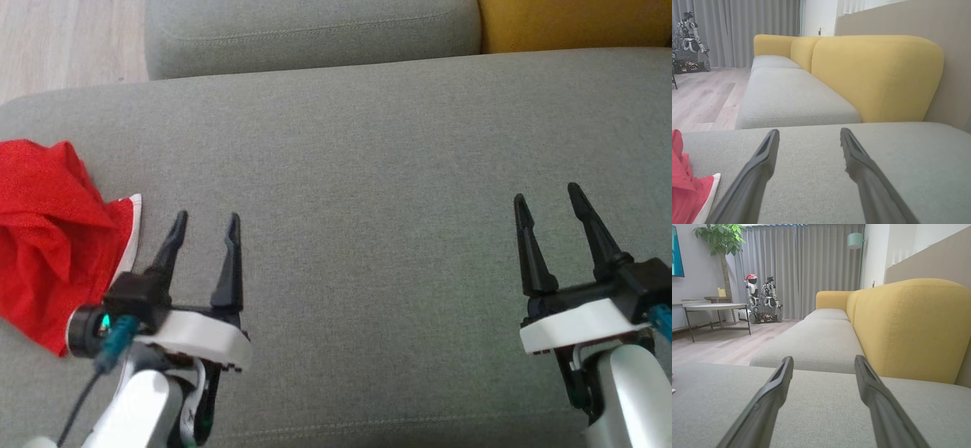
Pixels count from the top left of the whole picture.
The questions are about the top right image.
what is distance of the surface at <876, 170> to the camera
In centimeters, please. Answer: 7.3 centimeters
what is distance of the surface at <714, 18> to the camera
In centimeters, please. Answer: 283.3 centimeters
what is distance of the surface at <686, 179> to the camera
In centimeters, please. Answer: 18.4 centimeters
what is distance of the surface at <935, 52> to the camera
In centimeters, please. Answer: 68.3 centimeters
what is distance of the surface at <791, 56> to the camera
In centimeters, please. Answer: 254.0 centimeters
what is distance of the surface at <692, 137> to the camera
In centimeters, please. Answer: 37.5 centimeters
